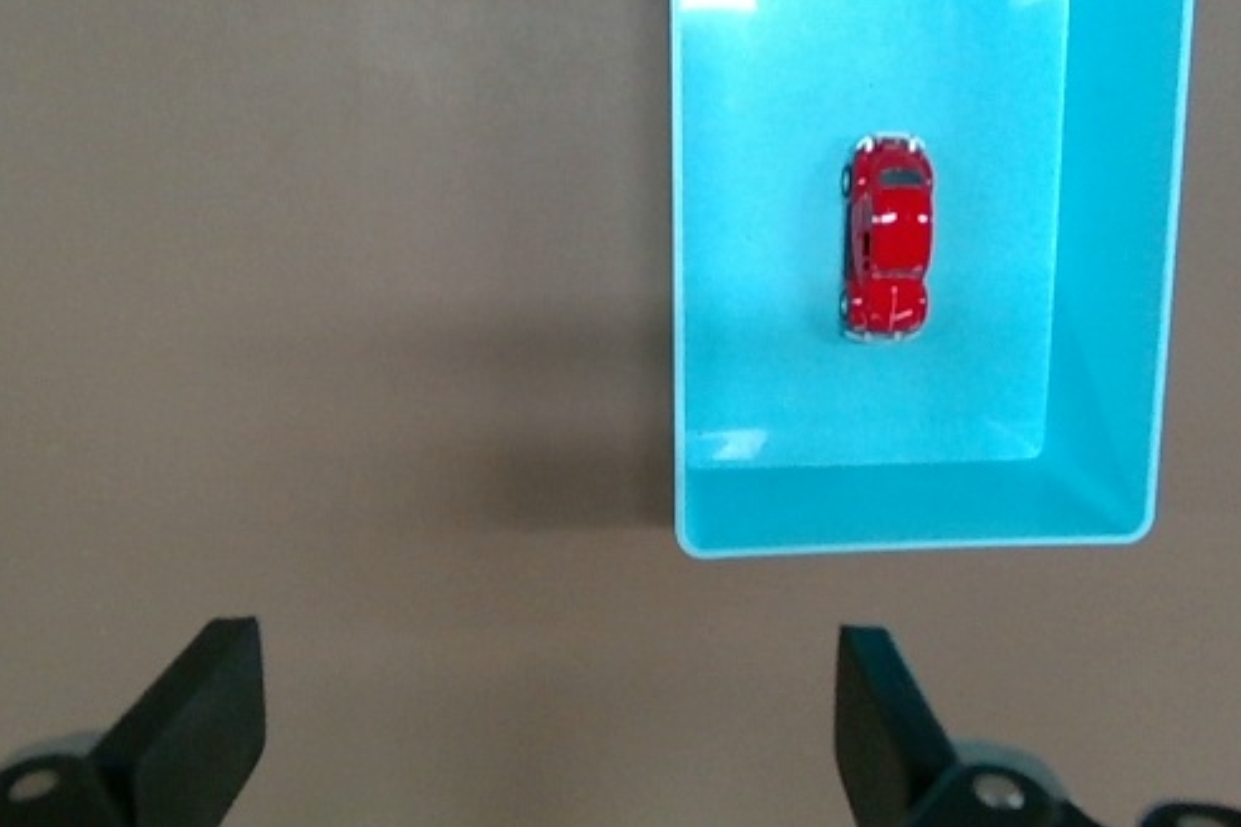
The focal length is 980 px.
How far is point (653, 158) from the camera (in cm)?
55.0
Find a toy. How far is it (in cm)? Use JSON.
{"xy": [888, 170], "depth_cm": 52.4}
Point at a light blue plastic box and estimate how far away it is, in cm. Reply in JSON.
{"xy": [984, 13], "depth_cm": 54.5}
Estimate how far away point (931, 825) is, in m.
0.100
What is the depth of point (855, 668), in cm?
13.5
